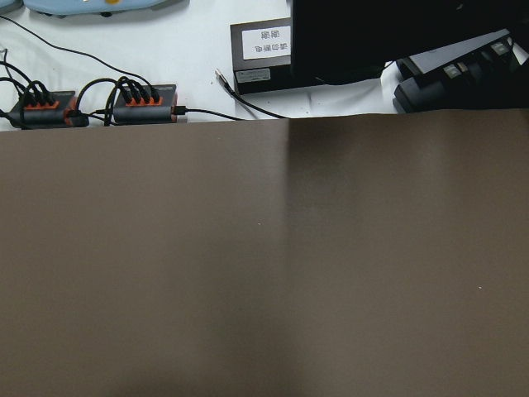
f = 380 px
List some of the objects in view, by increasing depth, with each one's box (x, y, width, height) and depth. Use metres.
- black monitor: [292, 0, 237, 84]; 0.410 m
- black electronic device: [395, 36, 125, 76]; 0.539 m
- black electronic device: [396, 29, 113, 50]; 0.539 m
- black cable: [104, 84, 14, 43]; 0.555 m
- black box: [231, 18, 91, 76]; 0.557 m
- black electronic device: [113, 84, 64, 40]; 0.588 m
- black electronic device: [8, 91, 80, 38]; 0.603 m

